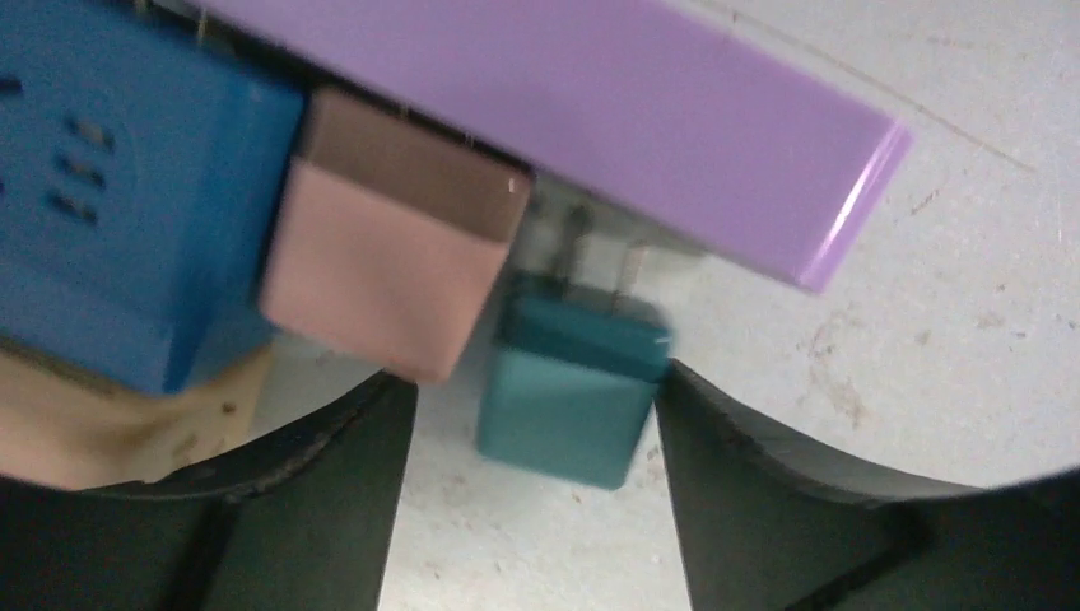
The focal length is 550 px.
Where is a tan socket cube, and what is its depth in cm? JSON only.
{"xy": [403, 206], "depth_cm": 9.5}
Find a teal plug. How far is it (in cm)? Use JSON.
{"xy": [582, 343], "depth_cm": 12.4}
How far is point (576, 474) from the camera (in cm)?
13.4
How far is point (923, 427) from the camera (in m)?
0.15
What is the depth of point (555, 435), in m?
0.13
